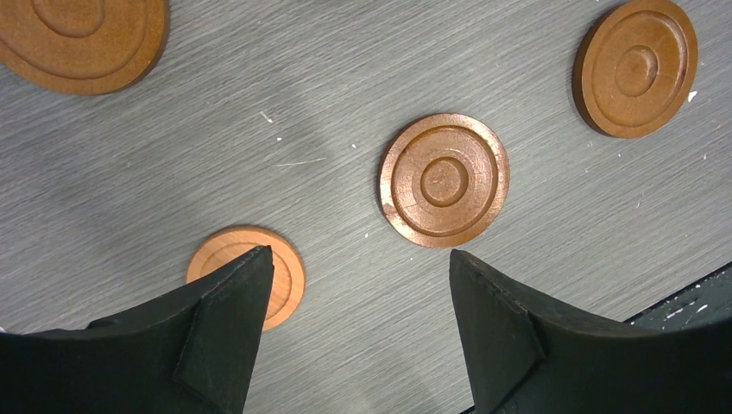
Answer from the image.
Operator: What advance is still needed to bring the fingertips level with the coasters near <444, 181> (m)? Digits only.
Robot: 0.128
Operator: right of the claw: the coasters near <444, 181>?
Robot: Yes.
